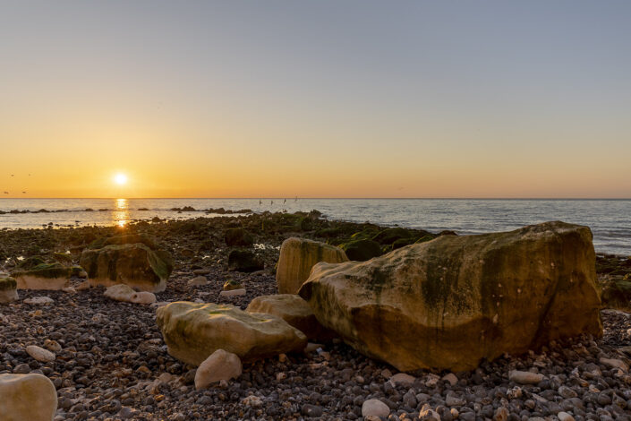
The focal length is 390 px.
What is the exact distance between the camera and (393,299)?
502 cm

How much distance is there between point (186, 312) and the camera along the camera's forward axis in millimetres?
5500

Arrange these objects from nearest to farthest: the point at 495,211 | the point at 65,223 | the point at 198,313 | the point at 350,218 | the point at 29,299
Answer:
the point at 198,313 < the point at 29,299 < the point at 65,223 < the point at 350,218 < the point at 495,211

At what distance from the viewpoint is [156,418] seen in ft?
12.6

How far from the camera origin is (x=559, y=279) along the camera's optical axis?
505cm

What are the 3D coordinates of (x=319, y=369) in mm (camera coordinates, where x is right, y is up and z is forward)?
(47, -2072, 5039)

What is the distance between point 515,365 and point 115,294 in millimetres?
7968

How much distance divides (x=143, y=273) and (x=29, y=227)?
3239 cm

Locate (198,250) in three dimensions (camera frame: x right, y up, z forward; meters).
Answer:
(-5.70, -1.94, 18.78)

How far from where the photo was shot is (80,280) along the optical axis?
10289 mm

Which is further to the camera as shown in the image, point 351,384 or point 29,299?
point 29,299

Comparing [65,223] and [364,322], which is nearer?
[364,322]

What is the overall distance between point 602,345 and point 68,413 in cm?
659

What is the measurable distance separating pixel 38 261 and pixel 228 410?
9.17 meters

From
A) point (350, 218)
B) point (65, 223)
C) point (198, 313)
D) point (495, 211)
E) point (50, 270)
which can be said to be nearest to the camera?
point (198, 313)

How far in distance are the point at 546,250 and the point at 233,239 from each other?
1738 centimetres

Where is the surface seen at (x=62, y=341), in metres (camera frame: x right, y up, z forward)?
(-3.76, -1.95, 5.74)

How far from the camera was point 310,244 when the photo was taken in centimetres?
923

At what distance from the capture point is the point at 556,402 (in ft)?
12.4

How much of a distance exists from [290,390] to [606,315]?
22.5 ft

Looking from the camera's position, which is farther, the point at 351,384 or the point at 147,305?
the point at 147,305

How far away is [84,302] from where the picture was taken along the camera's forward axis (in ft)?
27.1

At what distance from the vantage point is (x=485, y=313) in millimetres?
4777
